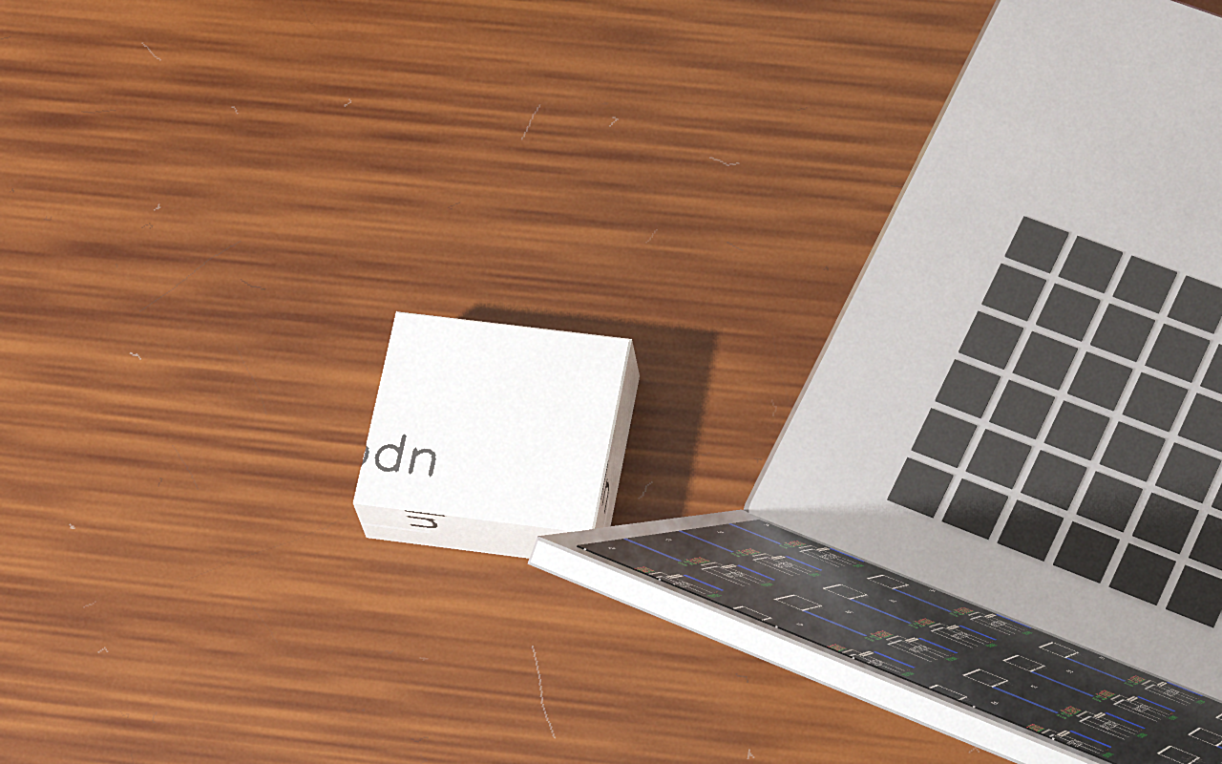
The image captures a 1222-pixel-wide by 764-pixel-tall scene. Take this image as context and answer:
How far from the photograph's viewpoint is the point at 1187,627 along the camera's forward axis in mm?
1201

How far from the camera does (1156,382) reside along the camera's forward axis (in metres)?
1.237

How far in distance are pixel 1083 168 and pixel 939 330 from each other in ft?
0.249

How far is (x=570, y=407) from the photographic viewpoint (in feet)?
4.057

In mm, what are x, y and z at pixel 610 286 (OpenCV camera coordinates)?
(0, -32, 1287)

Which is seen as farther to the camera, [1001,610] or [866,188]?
[866,188]

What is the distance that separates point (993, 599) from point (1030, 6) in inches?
8.57

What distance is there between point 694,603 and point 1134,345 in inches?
10.98

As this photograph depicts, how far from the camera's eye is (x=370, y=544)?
1.254 metres

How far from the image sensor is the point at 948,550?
48.04 inches

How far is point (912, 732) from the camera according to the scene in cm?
120.7

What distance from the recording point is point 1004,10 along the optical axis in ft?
4.280

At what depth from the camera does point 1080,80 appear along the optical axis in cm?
129.0

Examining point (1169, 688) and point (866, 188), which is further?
point (866, 188)

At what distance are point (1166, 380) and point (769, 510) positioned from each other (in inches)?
5.29

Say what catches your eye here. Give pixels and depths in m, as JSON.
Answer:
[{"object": "box", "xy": [495, 435], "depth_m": 1.235}]

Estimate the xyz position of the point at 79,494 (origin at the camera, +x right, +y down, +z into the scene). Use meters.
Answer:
(-0.176, 0.037, 1.273)
